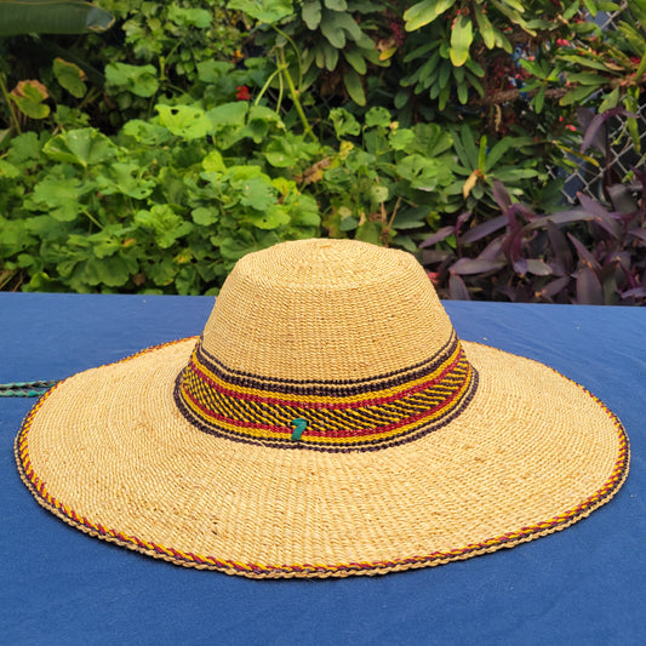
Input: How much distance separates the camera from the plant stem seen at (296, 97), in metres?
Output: 1.52
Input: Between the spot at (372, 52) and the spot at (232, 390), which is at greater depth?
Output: spot at (372, 52)
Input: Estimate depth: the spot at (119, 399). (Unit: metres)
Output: 0.73
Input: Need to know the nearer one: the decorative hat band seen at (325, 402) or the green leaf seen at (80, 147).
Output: decorative hat band
